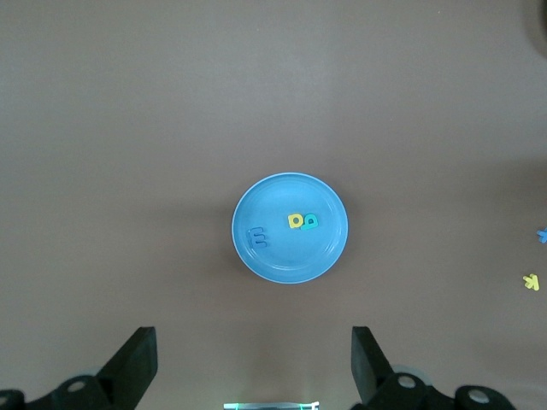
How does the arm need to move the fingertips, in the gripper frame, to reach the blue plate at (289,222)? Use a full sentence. The hand-frame displacement from the fingertips to the blue plate at (289,222) is 33 mm right, 2 mm up and 417 mm forward.
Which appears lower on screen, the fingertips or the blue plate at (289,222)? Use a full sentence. The fingertips are lower in the picture.
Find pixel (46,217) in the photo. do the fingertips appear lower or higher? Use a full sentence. In the photo, the fingertips appear lower than pixel (46,217).
